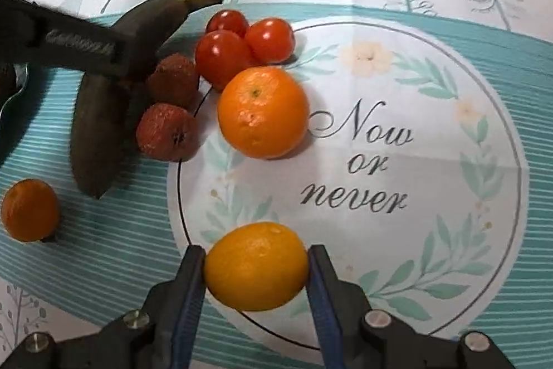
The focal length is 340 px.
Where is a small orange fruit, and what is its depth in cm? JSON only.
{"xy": [258, 266], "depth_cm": 10.5}
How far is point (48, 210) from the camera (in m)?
0.169
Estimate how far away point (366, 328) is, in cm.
7.4
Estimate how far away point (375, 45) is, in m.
0.194
